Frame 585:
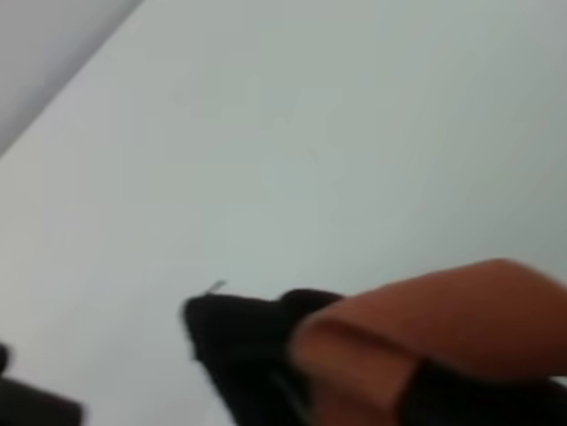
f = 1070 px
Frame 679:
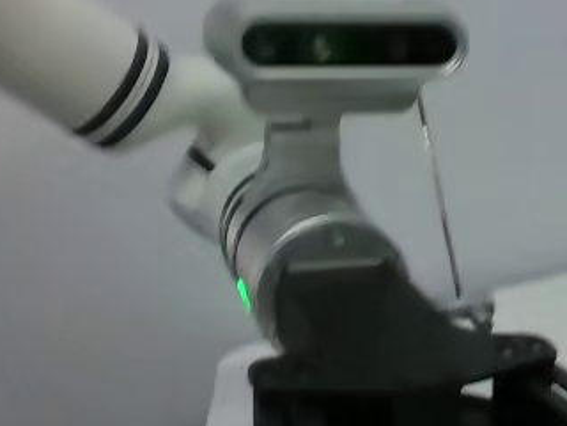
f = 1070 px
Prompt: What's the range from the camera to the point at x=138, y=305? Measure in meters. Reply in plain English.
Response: Looks like 0.852 m.

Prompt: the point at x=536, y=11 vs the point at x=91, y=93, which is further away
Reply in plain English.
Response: Probably the point at x=536, y=11.

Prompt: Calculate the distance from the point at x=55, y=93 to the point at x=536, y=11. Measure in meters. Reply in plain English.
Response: I'd say 0.459 m.

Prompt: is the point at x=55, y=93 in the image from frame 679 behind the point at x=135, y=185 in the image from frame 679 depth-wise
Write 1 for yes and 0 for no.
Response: 0

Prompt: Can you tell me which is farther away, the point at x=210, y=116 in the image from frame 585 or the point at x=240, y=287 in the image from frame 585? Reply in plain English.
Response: Probably the point at x=210, y=116 in the image from frame 585.

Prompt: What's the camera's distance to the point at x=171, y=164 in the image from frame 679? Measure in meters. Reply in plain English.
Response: 0.834 m.

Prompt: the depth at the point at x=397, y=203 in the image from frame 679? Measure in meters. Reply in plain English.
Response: Its depth is about 0.838 m.

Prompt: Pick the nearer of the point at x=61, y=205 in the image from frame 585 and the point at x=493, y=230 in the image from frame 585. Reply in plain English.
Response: It's the point at x=493, y=230 in the image from frame 585.

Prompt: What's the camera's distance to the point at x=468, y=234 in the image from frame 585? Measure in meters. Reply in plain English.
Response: About 0.485 m.

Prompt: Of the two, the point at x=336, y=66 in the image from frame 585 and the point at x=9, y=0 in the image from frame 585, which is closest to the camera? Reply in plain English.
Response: The point at x=336, y=66 in the image from frame 585 is closer.

